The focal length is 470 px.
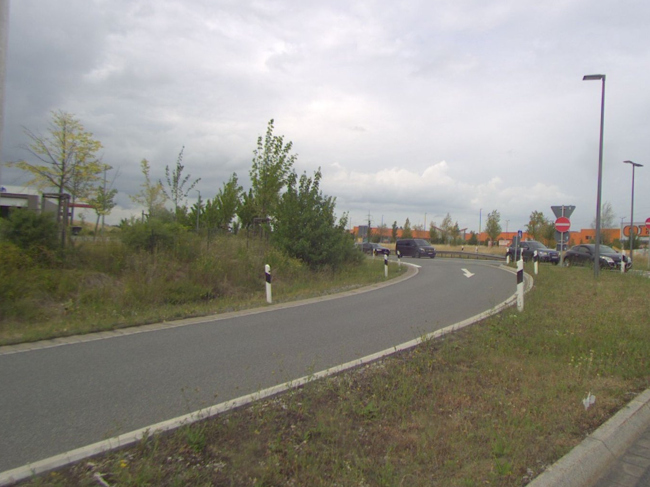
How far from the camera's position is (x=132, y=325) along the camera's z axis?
9373mm

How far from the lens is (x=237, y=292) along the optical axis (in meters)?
15.9

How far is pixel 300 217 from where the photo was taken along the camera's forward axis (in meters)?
22.7

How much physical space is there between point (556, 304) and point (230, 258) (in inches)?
475

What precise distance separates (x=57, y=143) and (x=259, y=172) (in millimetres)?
9854

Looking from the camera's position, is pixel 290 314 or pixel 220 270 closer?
pixel 290 314

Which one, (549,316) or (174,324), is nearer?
(549,316)

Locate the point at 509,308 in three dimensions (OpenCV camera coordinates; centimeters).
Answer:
(351, 118, 880)

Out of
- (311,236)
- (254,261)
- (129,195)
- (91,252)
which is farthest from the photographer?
(129,195)

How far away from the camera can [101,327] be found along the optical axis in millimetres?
9000

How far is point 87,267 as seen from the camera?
14.2 metres

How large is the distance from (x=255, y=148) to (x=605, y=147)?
1611cm

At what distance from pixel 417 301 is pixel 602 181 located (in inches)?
363

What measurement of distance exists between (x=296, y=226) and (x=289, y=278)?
4904mm

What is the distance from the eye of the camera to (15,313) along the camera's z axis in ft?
36.0

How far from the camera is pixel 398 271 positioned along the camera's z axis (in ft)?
75.3

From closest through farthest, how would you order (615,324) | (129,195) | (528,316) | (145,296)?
(615,324), (528,316), (145,296), (129,195)

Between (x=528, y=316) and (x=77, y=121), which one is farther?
(x=77, y=121)

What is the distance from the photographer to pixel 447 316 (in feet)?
29.4

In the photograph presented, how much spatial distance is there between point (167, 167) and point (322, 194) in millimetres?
13078

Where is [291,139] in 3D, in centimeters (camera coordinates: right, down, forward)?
(-172, -513, 2448)

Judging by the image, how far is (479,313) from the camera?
9.17 metres

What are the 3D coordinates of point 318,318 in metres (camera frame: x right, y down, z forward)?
(-0.11, 1.45, 9.61)
